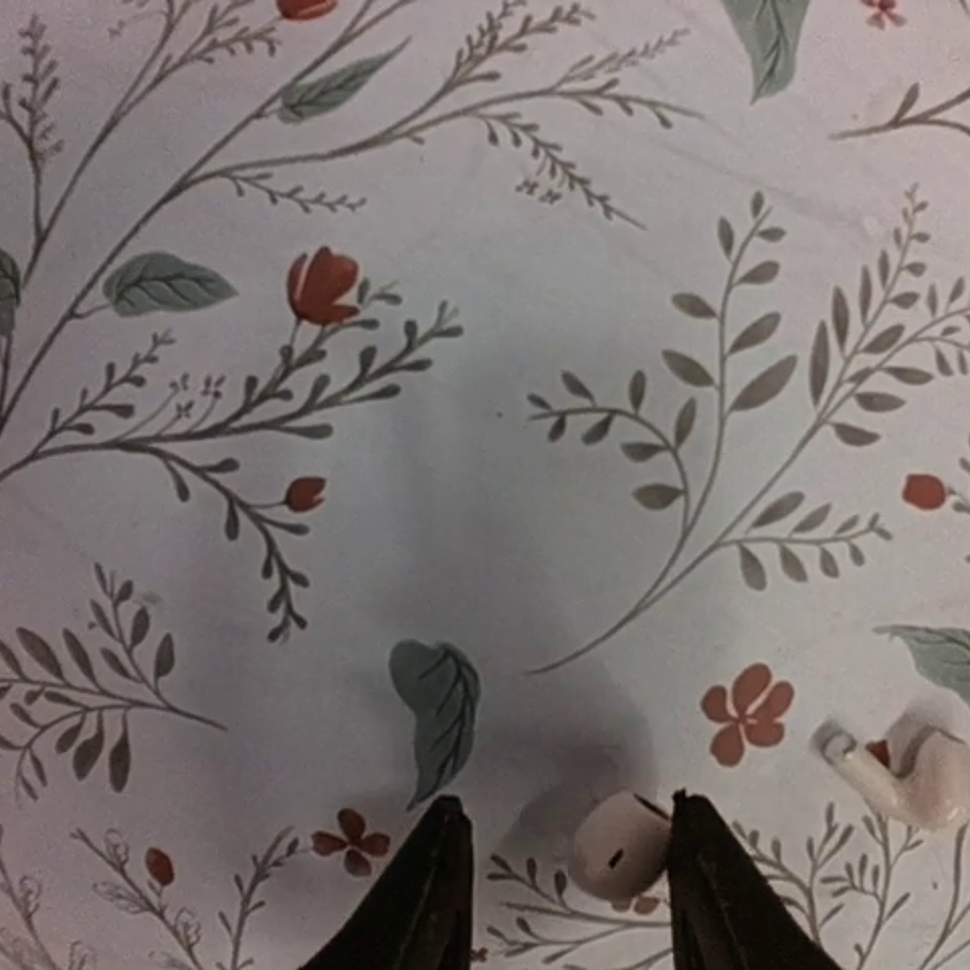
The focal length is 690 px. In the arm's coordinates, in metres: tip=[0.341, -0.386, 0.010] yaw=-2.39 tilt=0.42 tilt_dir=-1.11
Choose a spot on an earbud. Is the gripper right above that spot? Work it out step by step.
Earbud: pixel (623, 837)
Where the gripper would land: (565, 798)
Error right in the image ≈ 0.007 m
Error up in the image ≈ -0.003 m
Image right, in the arm's axes = (cos(yaw), sin(yaw)) = (cos(-2.39), sin(-2.39)) = (-0.731, -0.683)
Image up, in the arm's axes = (-sin(yaw), cos(yaw)) = (0.683, -0.731)
Move = error right × image right + error up × image up = 0.007 × (-0.731, -0.683) + (-0.003) × (0.683, -0.731) = (-0.007, -0.003) m
Goal = tip + move = (0.341, -0.386) + (-0.007, -0.003) = (0.334, -0.389) m
Length of the move = √((-0.007)² + (-0.003)²) = 0.008 m
Lined up (within 0.02 m)? 0.008 < 0.02, so yes
